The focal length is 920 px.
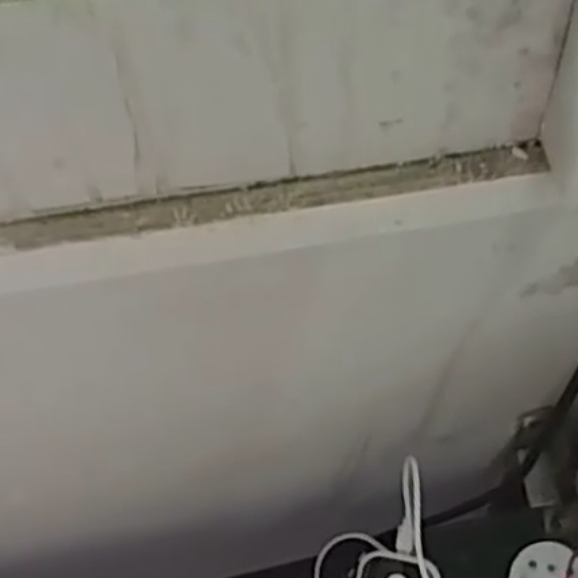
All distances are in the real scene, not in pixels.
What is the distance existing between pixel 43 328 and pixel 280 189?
135mm

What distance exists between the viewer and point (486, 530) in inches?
22.33

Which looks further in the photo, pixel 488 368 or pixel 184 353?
pixel 488 368

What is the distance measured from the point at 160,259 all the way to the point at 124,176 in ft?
0.111

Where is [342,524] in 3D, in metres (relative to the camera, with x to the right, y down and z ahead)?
(0.038, 0.169, 0.644)

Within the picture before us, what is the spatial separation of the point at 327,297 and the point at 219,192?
0.297ft

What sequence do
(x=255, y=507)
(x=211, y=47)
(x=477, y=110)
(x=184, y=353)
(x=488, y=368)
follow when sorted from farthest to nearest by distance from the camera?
(x=255, y=507) > (x=488, y=368) > (x=184, y=353) > (x=477, y=110) > (x=211, y=47)

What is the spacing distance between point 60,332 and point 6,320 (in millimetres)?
26

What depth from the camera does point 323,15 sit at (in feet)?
1.017

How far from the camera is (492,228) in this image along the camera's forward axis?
420 mm

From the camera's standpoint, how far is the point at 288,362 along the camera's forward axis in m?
0.466

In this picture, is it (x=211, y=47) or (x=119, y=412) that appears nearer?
(x=211, y=47)

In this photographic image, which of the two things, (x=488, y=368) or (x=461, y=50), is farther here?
(x=488, y=368)

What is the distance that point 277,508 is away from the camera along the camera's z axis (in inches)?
24.91

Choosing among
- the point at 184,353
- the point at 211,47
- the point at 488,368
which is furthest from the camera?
the point at 488,368

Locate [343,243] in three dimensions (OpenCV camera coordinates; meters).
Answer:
(0.024, -0.018, 0.390)

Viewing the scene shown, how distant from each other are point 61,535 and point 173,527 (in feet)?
0.241

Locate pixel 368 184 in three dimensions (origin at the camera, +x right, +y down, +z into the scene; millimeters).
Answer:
(32, -41, 369)

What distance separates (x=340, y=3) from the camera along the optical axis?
307mm

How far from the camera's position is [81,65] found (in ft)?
1.019

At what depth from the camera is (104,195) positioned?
1.185 ft

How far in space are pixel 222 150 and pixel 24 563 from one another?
41.7 centimetres

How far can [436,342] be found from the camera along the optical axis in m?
0.504
